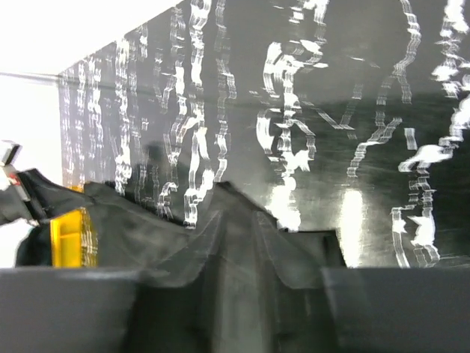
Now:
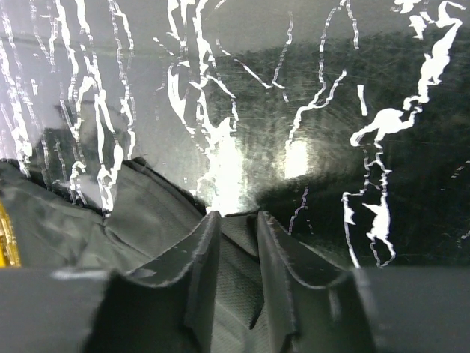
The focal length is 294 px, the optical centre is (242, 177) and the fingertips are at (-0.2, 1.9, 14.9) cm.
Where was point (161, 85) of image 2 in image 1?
[250, 125]
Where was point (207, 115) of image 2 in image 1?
[291, 148]
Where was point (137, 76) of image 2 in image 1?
[235, 117]
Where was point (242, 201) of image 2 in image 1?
[314, 215]
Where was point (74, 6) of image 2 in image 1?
[190, 67]
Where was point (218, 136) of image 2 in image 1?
[297, 163]
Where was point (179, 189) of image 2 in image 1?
[259, 206]
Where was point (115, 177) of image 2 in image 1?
[203, 195]
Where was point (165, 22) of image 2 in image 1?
[260, 80]
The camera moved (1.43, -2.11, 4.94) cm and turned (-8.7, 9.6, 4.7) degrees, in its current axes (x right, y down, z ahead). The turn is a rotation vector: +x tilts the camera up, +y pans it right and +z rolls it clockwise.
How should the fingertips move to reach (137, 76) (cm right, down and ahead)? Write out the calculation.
Match in image 1: (235, 117)
Lens distortion: small
Without the rotation = (235, 117) rotated by (8.7, -9.6, -4.7) degrees = (176, 70)
Disparity in x = 176 - 137 = 39 px
Pixels from centre = 176 - 242 = -66 px
Depth = (focal length · move right - pixels from centre · move ahead) / disparity = (294 · 1.43 - (-66) · 4.94) / 39 = (420.42 - (-326.04)) / 39 = 746.46 / 39 = 19.1 cm
Right of the camera ≈ -6.9 cm
Down from the camera ≈ -6.7 cm
Offset = (right, down, depth) - fingertips = (-6.9, -6.7, 19.1) - (-0.2, 1.9, 14.9) = (-6.7, -8.6, 4.2) cm
Would the fingertips close on that exact spot? no
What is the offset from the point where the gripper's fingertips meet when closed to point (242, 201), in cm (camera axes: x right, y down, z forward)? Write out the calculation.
Match in image 1: (314, 215)
Lens distortion: small
Without the rotation = (314, 215) rotated by (8.7, -9.6, -4.7) degrees = (264, 166)
Disparity in y = 166 - 201 = -35 px
Pixels from centre = 166 - 177 = -11 px
Depth = (focal length · move down - pixels from centre · move ahead) / disparity = (294 · (-2.11) - (-11) · 4.94) / (-35) = (-620.34 - (-54.34)) / (-35) = -566 / (-35) = 16.2 cm
Right of the camera = (x - centre x) · depth / focal length = (242 - 242) · 16.2 / 294 = 0.0 cm
Down from the camera = (y - centre y) · depth / focal length = (201 - 177) · 16.2 / 294 = 1.3 cm
Offset = (right, down, depth) - fingertips = (0.0, 1.3, 16.2) - (-0.2, 1.9, 14.9) = (0.2, -0.6, 1.3) cm
Would the fingertips close on that exact spot? maybe
